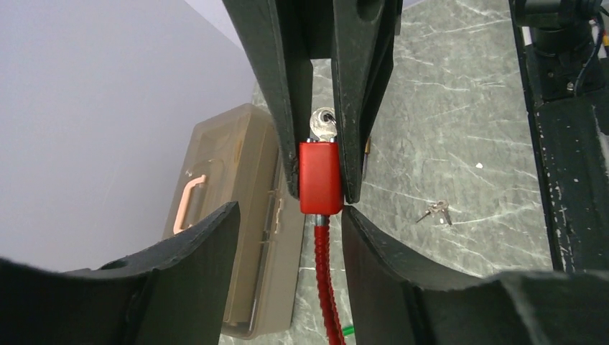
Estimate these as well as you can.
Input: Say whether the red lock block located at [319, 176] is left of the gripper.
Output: no
